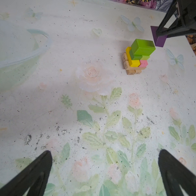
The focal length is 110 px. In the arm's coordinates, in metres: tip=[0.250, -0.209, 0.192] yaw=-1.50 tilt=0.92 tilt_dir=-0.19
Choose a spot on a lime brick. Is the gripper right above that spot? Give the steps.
Lime brick: pixel (143, 46)
Where the gripper would land: (79, 150)
Offset right in the picture ≈ 0.142 m
Offset up in the picture ≈ 0.243 m
Picture right, in the arm's axes = (cos(yaw), sin(yaw)) = (cos(-1.50), sin(-1.50)) = (0.071, -0.997)
Picture up, in the arm's axes = (-sin(yaw), cos(yaw)) = (0.997, 0.071)
Move = offset right * picture right + offset up * picture up = 0.142 * (0.071, -0.997) + 0.243 * (0.997, 0.071) = (0.252, -0.124) m
Goal = tip + move = (0.250, -0.209) + (0.252, -0.124) = (0.502, -0.333) m
Distance to move = sqrt(0.252^2 + (-0.124)^2) = 0.281 m
Lined up (within 0.02 m)? 0.281 >= 0.02, so no
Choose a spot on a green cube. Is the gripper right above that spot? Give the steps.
Green cube: pixel (135, 56)
Where the gripper would land: (79, 150)
Offset right in the picture ≈ 0.136 m
Offset up in the picture ≈ 0.234 m
Picture right, in the arm's axes = (cos(yaw), sin(yaw)) = (cos(-1.50), sin(-1.50)) = (0.071, -0.997)
Picture up, in the arm's axes = (-sin(yaw), cos(yaw)) = (0.997, 0.071)
Move = offset right * picture right + offset up * picture up = 0.136 * (0.071, -0.997) + 0.234 * (0.997, 0.071) = (0.243, -0.119) m
Goal = tip + move = (0.250, -0.209) + (0.243, -0.119) = (0.493, -0.328) m
Distance to move = sqrt(0.243^2 + (-0.119)^2) = 0.271 m
Lined up (within 0.02 m)? 0.271 >= 0.02, so no
